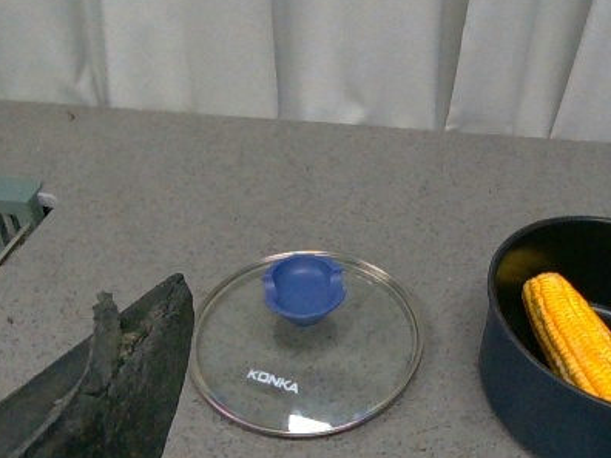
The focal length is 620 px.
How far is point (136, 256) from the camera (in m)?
0.514
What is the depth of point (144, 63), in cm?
69.5
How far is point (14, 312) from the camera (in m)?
0.458
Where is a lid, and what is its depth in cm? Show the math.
Location: (307, 344)
Edges: (306, 252), (306, 435)
Size in pixels = 435 - 252 = 183 px
Real size: about 12.4 cm
Distance from the camera = focal length * real size / size in pixels = 620 * 12.4 / 183 = 42.0 cm
